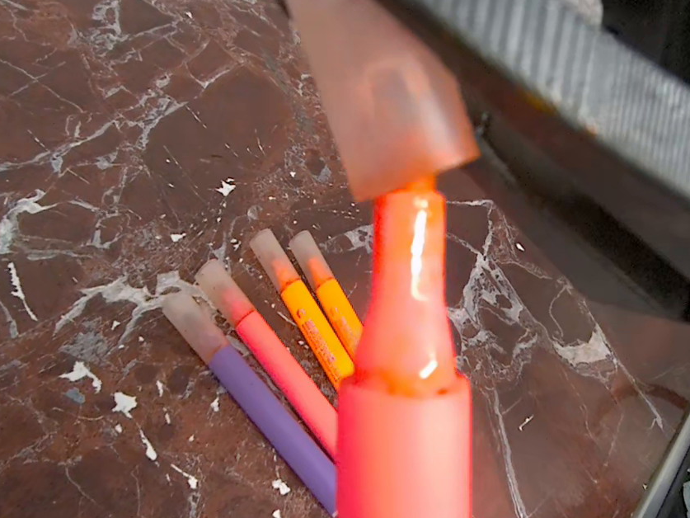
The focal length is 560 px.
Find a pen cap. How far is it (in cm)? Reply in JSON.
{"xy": [184, 312], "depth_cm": 28.4}
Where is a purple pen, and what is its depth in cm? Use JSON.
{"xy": [299, 449], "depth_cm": 27.0}
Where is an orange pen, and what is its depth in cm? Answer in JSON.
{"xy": [316, 329], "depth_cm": 31.3}
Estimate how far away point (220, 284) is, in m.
0.300
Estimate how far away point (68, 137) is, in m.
0.322
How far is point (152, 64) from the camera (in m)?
0.385
